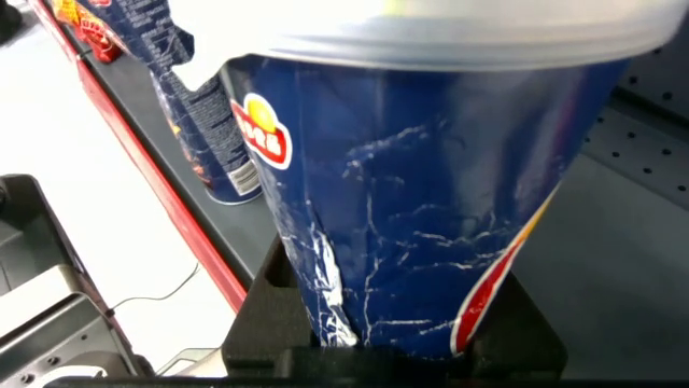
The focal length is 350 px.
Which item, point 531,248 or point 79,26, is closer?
point 531,248

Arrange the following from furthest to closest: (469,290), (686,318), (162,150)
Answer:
(162,150)
(686,318)
(469,290)

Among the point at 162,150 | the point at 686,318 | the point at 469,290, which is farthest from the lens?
the point at 162,150

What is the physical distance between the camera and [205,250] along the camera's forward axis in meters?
0.314

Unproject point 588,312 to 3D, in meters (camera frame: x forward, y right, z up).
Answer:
(0.263, 0.186, -0.088)

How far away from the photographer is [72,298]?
408 mm

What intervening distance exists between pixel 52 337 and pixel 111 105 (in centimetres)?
28.4

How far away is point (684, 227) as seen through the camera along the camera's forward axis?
0.943ft

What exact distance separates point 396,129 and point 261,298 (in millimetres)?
56

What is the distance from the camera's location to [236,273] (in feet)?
0.980

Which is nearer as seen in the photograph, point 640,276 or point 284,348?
point 284,348

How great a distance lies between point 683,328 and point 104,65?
69.2 centimetres

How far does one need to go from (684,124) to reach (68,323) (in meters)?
0.627

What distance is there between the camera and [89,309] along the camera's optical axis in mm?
413

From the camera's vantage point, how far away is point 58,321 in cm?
39.9

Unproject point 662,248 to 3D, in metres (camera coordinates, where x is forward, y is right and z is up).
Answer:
(0.280, 0.259, -0.043)

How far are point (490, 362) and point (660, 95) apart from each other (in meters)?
0.316

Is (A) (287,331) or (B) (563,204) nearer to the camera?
(A) (287,331)

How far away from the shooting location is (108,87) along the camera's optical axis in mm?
473

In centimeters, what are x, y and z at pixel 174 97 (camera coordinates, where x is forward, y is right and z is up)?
(22.1, -10.6, 6.2)

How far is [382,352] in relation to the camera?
0.223 ft

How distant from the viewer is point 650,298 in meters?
0.263

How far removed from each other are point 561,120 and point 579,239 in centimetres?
30.1
